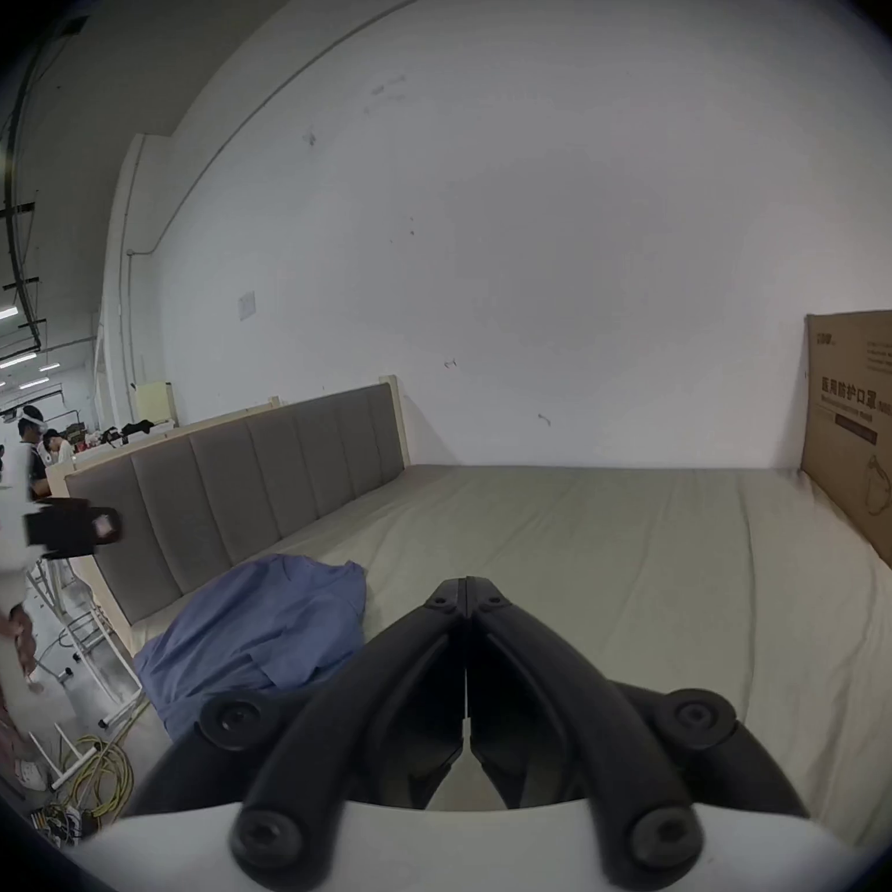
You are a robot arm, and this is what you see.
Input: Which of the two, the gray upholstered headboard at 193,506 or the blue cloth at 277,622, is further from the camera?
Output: the gray upholstered headboard
